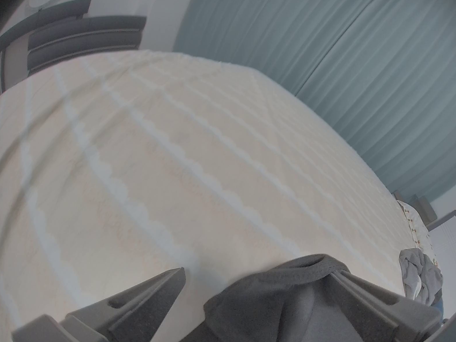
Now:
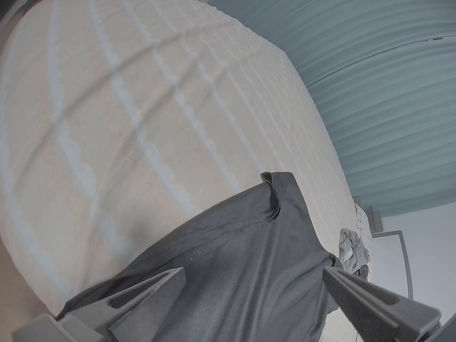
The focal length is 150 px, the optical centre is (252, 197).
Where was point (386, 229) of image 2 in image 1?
[440, 215]
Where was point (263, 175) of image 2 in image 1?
[207, 294]
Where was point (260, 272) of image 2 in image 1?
out of view
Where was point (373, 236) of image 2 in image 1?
[430, 230]
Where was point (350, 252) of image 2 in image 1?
[419, 283]
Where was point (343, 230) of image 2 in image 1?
[402, 255]
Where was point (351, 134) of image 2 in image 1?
[362, 125]
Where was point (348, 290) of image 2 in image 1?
on the gripper
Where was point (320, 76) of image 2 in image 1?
[304, 78]
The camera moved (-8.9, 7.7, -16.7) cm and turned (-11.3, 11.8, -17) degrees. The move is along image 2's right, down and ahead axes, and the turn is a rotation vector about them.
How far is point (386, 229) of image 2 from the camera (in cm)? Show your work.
In image 1: (440, 215)
Lens distortion: too large to triangulate
Depth by eye ≈ 132.4 cm
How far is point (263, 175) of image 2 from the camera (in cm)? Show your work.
In image 1: (207, 294)
Lens distortion: too large to triangulate
Depth by eye ≈ 26.4 cm
